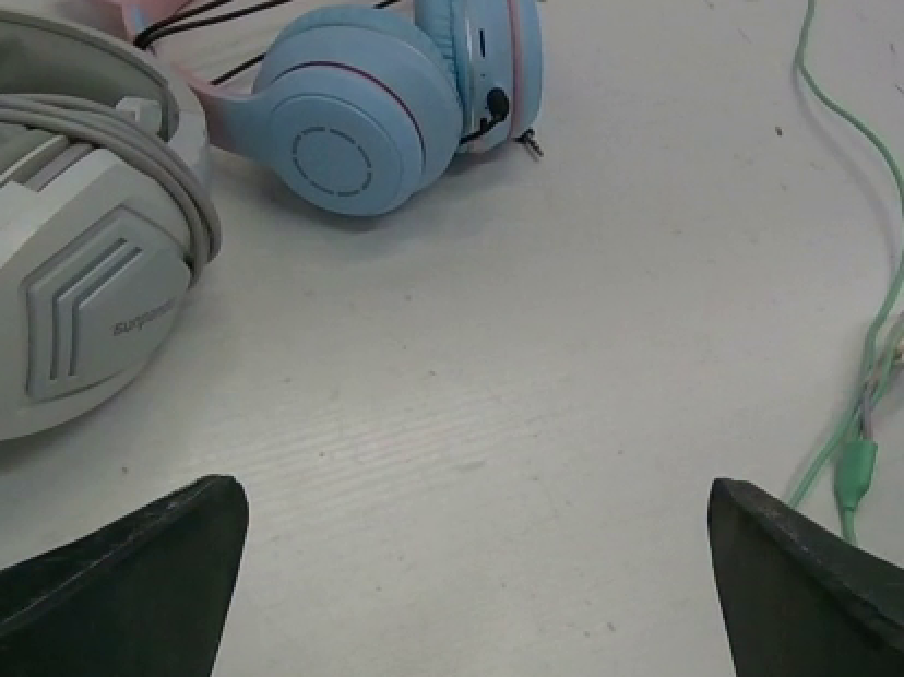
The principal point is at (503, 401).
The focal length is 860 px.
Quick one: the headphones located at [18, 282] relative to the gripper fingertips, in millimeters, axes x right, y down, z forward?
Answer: [-126, -49, 81]
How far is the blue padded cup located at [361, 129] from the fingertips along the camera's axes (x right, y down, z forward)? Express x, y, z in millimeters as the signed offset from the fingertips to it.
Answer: [-49, -121, 178]
